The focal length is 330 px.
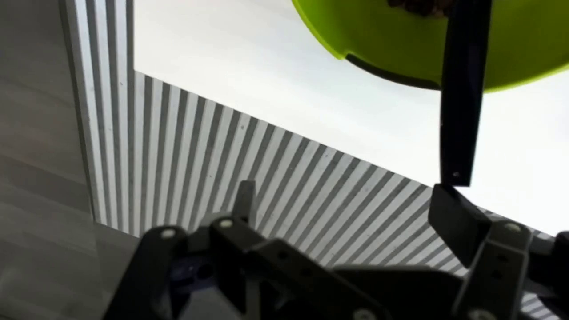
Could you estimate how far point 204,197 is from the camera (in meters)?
0.45

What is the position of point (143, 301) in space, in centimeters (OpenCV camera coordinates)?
(-3.5, 3.5, 8.0)

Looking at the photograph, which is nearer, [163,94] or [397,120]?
[397,120]

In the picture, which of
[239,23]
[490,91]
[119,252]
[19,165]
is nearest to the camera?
[490,91]

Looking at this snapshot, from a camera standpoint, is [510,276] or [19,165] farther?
[19,165]

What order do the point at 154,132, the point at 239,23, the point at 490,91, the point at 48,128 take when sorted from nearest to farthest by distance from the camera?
the point at 490,91 < the point at 239,23 < the point at 154,132 < the point at 48,128

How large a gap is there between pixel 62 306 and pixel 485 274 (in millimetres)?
4159

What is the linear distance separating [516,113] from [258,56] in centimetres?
22.9

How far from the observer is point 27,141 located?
1.65 meters

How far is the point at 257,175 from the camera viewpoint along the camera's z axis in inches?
15.89

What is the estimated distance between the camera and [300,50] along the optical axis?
0.923 feet

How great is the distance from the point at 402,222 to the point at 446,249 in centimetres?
7.4

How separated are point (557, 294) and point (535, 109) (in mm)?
217

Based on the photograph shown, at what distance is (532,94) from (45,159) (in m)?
2.08

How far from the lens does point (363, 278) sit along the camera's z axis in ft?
0.30

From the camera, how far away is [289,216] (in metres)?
0.44

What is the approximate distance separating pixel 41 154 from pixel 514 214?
2038 millimetres

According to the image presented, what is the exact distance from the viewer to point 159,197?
476 mm

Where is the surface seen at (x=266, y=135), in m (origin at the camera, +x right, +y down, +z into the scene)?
(-0.020, -0.027, 0.359)

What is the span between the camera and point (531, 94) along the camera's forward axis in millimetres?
266

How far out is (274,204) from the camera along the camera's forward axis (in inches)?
17.03

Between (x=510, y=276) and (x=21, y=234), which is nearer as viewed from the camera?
(x=510, y=276)

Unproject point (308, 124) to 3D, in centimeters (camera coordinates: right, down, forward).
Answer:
(2.4, -3.6, 33.1)
